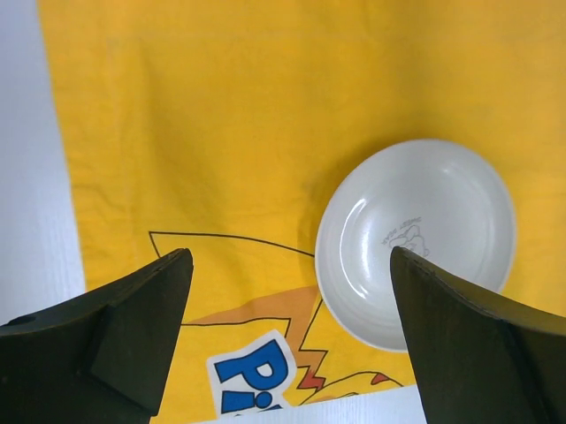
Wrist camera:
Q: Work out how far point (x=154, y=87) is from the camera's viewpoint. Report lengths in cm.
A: 27.5 centimetres, roughly.
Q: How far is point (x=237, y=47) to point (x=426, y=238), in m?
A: Roughly 0.245 metres in a straight line.
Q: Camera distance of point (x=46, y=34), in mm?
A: Estimated at 257 millimetres.
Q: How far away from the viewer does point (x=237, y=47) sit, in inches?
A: 11.1 inches, roughly.
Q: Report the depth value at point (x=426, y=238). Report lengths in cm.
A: 33.5 centimetres from the camera.
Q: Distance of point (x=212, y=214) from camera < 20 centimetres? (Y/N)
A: N
